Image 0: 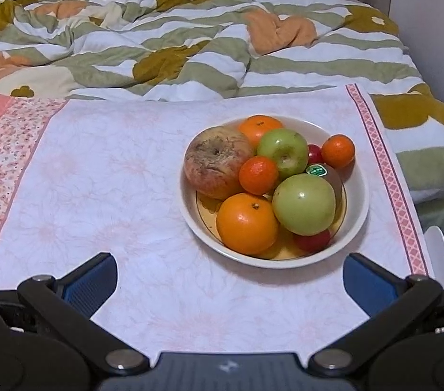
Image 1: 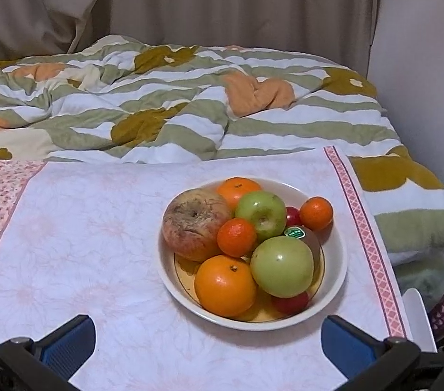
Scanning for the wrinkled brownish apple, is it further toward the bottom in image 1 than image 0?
yes
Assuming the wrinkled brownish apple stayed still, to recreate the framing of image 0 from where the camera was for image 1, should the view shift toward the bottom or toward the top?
toward the bottom
